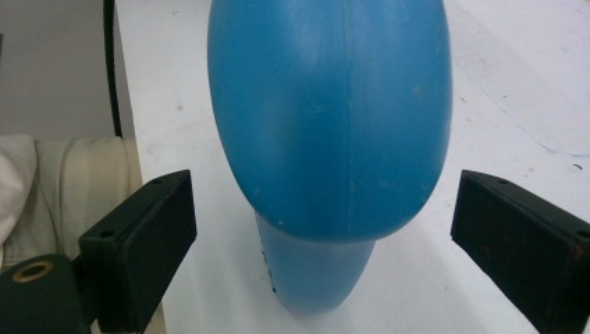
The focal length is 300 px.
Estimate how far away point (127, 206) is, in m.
0.073
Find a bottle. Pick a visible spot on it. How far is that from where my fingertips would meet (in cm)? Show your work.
Where the fingertips would meet: at (318, 190), depth ≈ 11.2 cm
Bottle: at (327, 118), depth ≈ 4.9 cm
Forward = object depth - fingertip depth = 4.9 - 11.2 = -6.3 cm
Right of the fingertips ≈ -0.4 cm
Down from the fingertips ≈ -1.6 cm
Total distance = √(forward² + right² + down²) = √((-6.3)² + (-0.4)² + (-1.6)²) = 6.5 cm
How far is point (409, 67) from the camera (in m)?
0.050
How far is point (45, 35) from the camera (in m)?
1.096
